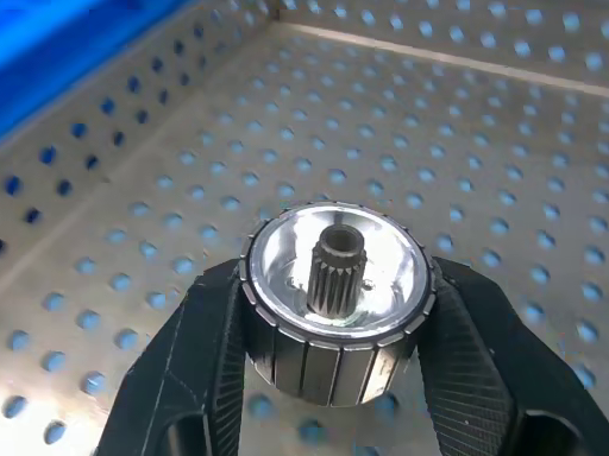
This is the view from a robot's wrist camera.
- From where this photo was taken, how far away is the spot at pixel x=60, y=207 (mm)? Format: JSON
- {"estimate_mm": 183}
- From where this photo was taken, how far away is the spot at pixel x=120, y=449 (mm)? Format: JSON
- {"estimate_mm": 54}
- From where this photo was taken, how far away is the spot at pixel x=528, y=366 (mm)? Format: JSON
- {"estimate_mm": 66}
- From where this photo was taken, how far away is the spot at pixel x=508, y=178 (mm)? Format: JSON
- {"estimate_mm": 208}
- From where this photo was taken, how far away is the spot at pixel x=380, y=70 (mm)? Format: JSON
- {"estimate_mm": 253}
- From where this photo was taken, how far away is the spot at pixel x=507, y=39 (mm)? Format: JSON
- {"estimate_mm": 252}
